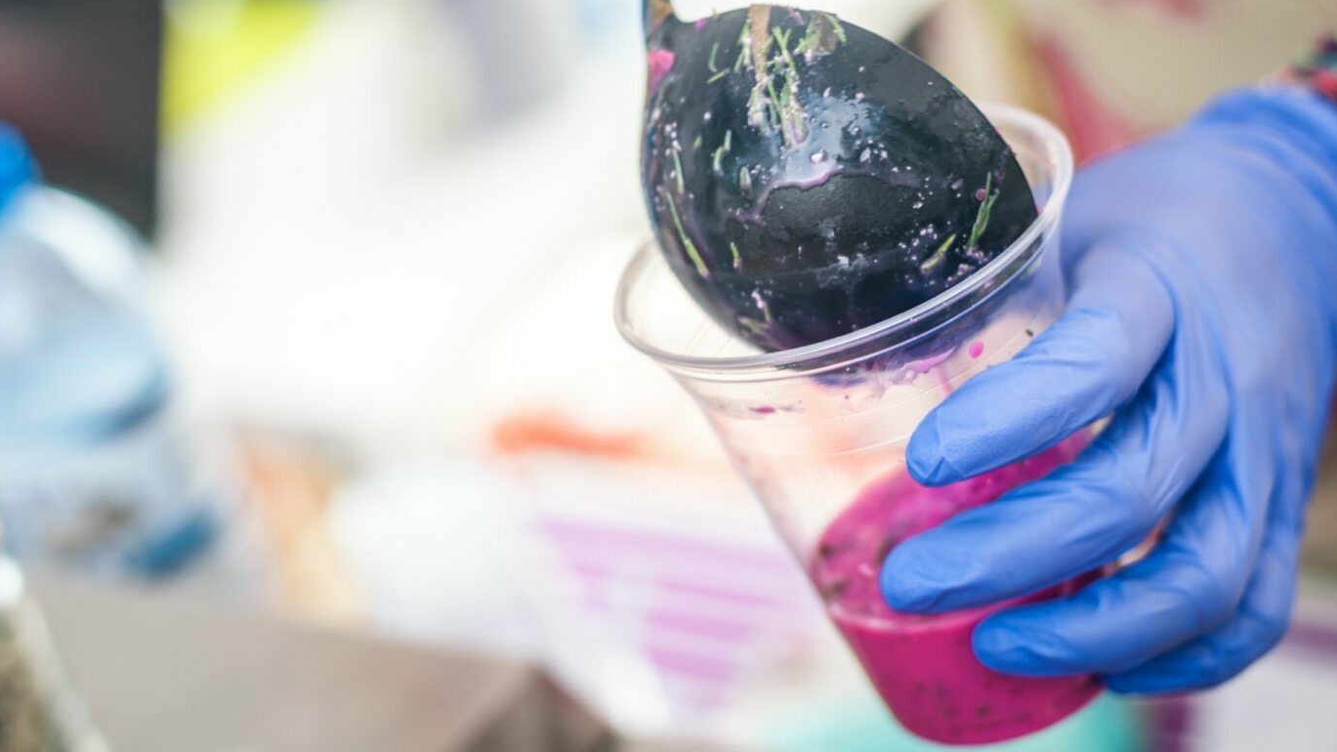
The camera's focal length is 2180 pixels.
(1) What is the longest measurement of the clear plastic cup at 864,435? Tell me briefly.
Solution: About 121 millimetres.
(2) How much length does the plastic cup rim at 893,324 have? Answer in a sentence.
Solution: I'd put the plastic cup rim at 893,324 at 77 millimetres.
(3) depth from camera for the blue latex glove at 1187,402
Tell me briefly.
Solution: Depth: 419 millimetres.
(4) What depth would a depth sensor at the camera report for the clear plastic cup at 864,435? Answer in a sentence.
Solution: The camera is 406 millimetres from the clear plastic cup at 864,435.
